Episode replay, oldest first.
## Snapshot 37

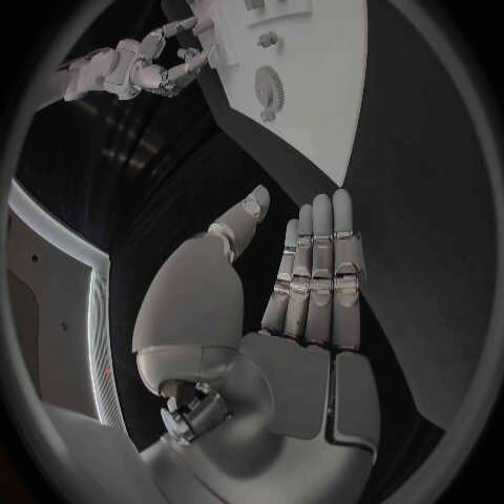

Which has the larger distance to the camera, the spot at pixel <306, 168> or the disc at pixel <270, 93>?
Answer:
spot at pixel <306, 168>
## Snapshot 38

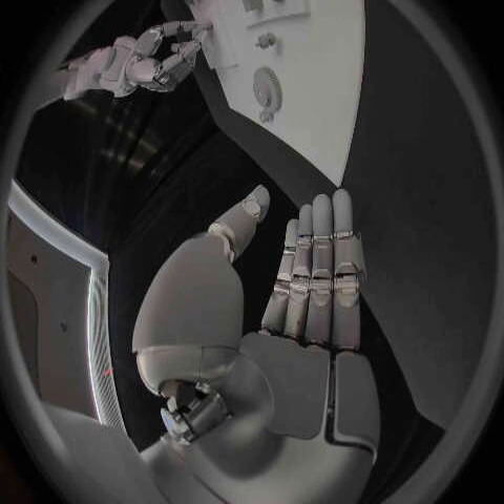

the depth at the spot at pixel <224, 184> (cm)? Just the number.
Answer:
113.3
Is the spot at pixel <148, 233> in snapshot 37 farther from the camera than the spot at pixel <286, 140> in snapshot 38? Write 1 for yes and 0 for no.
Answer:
1
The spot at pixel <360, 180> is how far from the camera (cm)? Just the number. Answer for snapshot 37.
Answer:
13.3
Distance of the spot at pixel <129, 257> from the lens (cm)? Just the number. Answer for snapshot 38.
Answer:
107.0
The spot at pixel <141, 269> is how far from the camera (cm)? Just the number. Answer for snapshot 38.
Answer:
102.6
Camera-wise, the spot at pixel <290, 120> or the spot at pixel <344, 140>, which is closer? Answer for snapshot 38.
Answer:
spot at pixel <344, 140>
